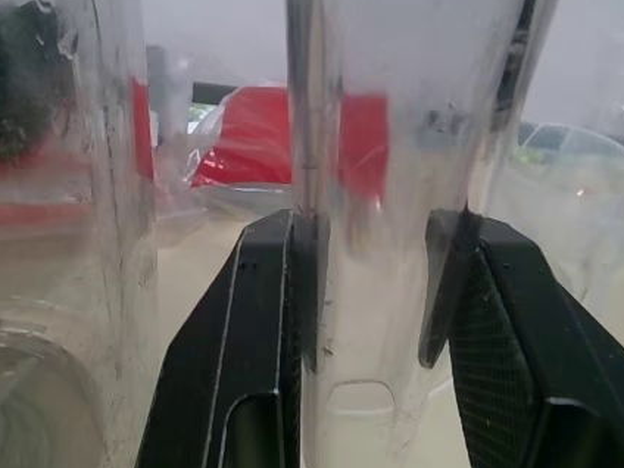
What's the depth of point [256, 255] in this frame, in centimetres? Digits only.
7.4
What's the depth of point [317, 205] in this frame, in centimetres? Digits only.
7.3
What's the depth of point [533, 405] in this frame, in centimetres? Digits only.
6.1
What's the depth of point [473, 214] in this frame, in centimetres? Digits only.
7.2
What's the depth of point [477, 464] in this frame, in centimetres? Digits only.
7.6
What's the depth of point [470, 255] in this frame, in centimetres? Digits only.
7.6
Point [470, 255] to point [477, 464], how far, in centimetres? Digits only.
2.7
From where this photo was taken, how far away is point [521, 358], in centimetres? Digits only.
6.4
